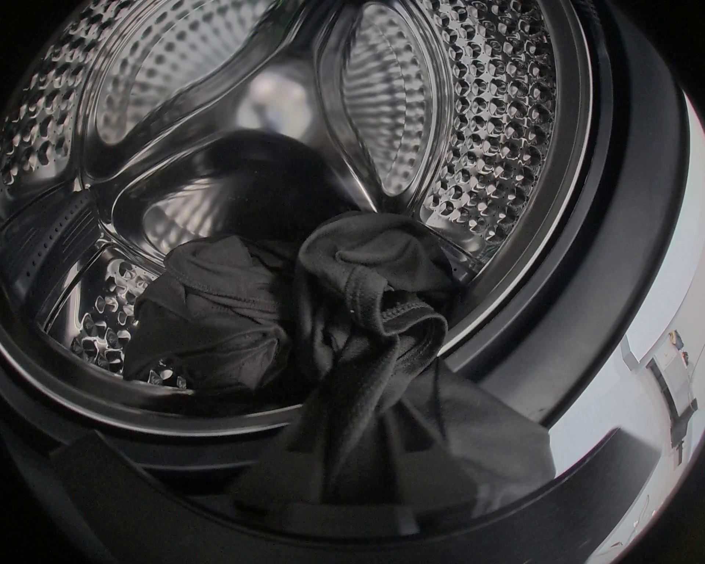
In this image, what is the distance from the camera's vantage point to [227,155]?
0.521ft

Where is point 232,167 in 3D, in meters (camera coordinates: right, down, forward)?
(-0.134, -0.127, 0.173)

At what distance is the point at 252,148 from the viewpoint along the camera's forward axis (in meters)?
0.166

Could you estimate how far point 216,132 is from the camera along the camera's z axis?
0.133 metres

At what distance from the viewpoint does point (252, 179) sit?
7.55 inches

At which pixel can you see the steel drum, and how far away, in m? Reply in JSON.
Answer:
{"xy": [410, 110], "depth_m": 0.214}

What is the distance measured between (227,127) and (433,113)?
0.923ft

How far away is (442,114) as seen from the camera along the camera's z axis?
8.41 inches

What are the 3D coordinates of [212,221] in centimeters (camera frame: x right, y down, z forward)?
(-17.1, -7.4, 19.7)

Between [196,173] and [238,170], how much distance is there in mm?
48

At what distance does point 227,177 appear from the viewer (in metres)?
0.178

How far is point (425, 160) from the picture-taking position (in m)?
0.270

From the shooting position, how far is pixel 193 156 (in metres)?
0.140
